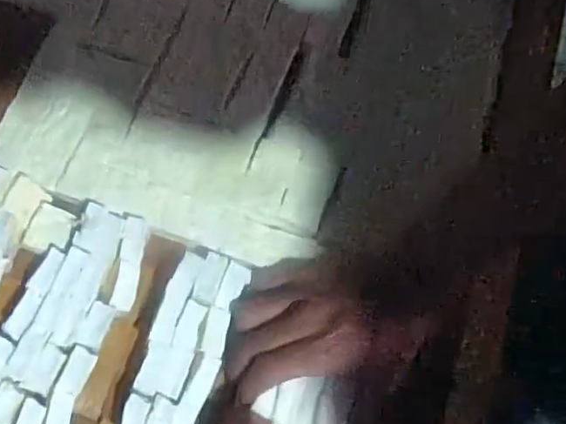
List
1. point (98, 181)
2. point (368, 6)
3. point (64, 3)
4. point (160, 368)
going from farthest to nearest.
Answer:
point (368, 6) → point (64, 3) → point (98, 181) → point (160, 368)

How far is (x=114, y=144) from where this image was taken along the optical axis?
0.463 m

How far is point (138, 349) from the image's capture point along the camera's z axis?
0.425m

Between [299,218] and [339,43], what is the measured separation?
0.590 feet

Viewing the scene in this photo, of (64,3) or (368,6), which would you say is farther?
(368,6)

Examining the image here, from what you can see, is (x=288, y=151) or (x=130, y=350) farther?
(x=288, y=151)

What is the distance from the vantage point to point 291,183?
0.474 metres

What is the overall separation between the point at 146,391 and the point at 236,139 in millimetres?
208

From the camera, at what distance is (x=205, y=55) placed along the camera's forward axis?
51.3 centimetres

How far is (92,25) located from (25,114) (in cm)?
10.4

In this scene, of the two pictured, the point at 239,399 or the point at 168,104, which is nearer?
the point at 239,399

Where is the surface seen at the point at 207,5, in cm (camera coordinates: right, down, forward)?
(-7.0, -18.6, 52.8)

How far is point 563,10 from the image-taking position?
570 millimetres

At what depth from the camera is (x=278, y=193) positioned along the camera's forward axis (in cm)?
47.0

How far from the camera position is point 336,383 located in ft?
1.328

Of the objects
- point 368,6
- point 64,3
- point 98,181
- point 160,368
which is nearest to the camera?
point 160,368

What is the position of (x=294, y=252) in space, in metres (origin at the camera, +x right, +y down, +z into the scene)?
(0.006, 0.030, 0.460)

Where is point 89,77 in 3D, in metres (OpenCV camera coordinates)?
(-0.164, -0.115, 0.479)

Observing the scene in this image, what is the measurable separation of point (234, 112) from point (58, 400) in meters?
0.260

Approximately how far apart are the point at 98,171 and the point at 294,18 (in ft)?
0.746

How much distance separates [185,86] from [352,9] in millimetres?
176

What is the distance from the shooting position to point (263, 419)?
0.391m

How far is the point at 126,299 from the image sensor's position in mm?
409
